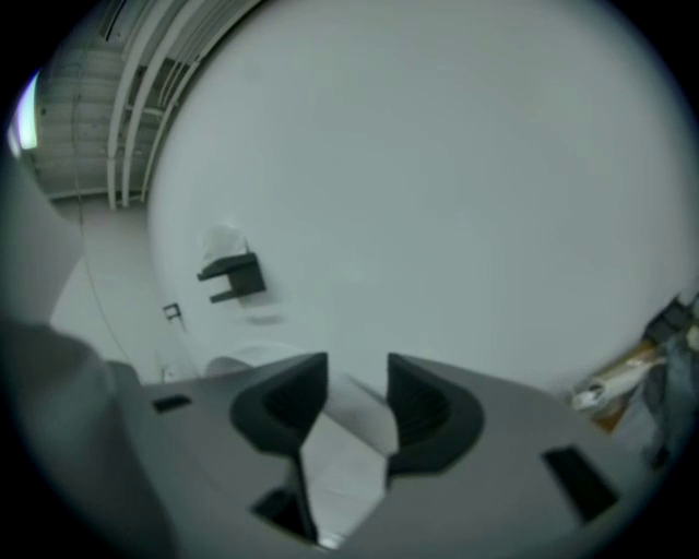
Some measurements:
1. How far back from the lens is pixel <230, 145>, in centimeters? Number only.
32.9
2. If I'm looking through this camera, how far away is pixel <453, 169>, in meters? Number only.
0.188
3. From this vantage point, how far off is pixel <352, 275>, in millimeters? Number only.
283
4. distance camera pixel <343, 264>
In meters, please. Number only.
0.284
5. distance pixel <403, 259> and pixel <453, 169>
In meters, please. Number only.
0.152
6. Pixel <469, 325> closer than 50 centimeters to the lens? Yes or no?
Yes
